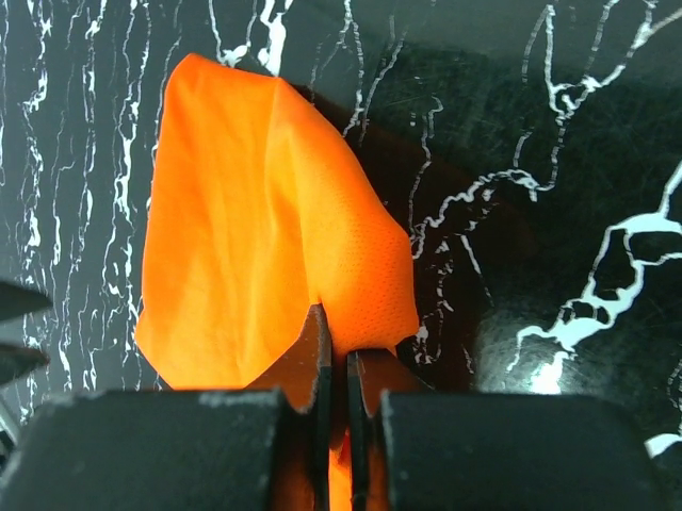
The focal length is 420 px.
1. Which has the larger depth value, the surface at (364, 347) or the surface at (461, 301)?
the surface at (461, 301)
2. What's the depth to the surface at (583, 278)? Answer in inches. A rough figure will do. Don't use digits.
six inches
3. Length of the straight line joining the surface at (364, 347) and the surface at (642, 365)? Answer in inches. A rough figure will do. Don't use digits.
four inches
4. What's the range from the camera to the surface at (642, 365)? Answer in inches. A rough figure will do. Don't use digits.
six inches
